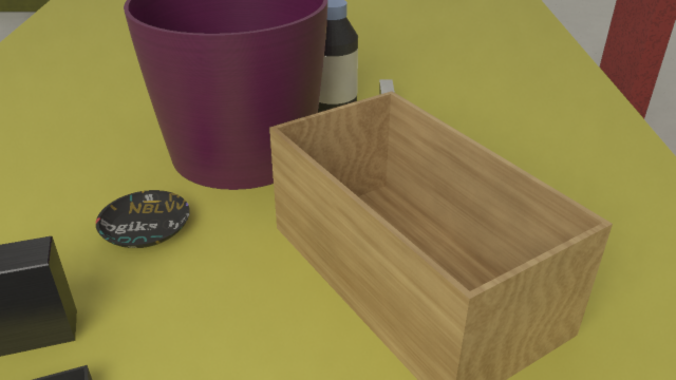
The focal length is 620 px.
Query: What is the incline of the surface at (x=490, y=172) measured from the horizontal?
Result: 90 deg
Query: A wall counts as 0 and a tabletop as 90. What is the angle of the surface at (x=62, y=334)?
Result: 0 deg
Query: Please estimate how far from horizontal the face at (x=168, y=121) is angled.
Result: 82 deg
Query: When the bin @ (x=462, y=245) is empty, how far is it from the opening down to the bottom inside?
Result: 9 cm
